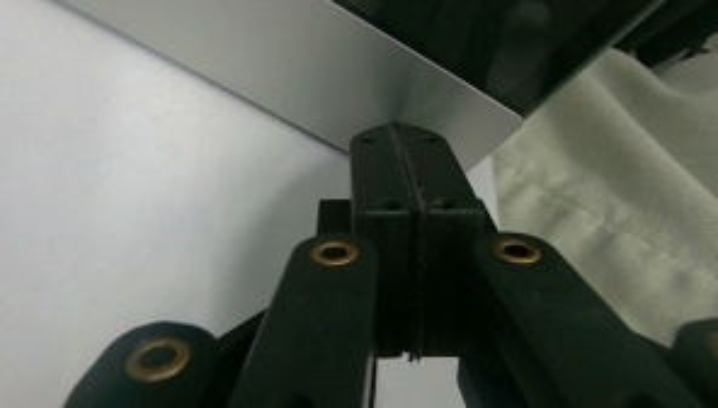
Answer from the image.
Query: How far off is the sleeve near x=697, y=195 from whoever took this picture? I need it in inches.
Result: 6.0 inches
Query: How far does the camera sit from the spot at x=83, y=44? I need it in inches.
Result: 3.9 inches
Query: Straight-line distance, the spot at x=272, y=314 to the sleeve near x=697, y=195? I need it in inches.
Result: 5.6 inches
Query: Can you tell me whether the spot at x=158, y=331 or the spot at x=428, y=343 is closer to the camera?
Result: the spot at x=158, y=331
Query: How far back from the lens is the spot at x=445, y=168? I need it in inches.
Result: 3.8 inches
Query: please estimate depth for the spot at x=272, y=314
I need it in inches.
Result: 2.5 inches
